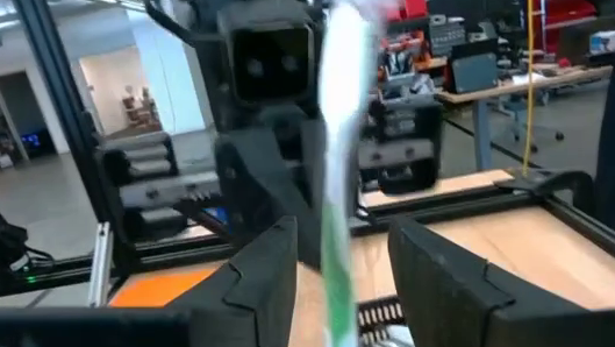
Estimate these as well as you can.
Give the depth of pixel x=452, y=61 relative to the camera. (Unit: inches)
80.0 inches

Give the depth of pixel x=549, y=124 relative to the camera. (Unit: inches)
140.0 inches

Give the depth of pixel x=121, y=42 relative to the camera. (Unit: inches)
181.5 inches

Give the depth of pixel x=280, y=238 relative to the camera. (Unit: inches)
3.5 inches

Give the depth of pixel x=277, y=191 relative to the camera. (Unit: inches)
6.5 inches

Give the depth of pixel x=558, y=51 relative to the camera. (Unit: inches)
96.0 inches

